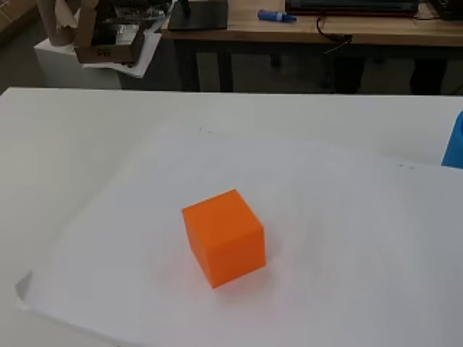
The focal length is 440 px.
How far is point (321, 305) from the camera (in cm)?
27.2
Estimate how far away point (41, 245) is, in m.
0.545
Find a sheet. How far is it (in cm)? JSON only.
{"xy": [347, 217], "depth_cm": 32.1}
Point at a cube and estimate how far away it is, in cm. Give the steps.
Position in the image: (224, 237)
Edge pixels: (210, 198), (243, 275)
Size in pixels = √((243 − 210)² + (275 − 198)²) = 84 px
Physical size ≈ 5.5 cm
Depth = focal length × physical size / size in pixels = 440 × 5.5 / 84 = 28.8 cm
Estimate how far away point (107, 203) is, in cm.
35.2
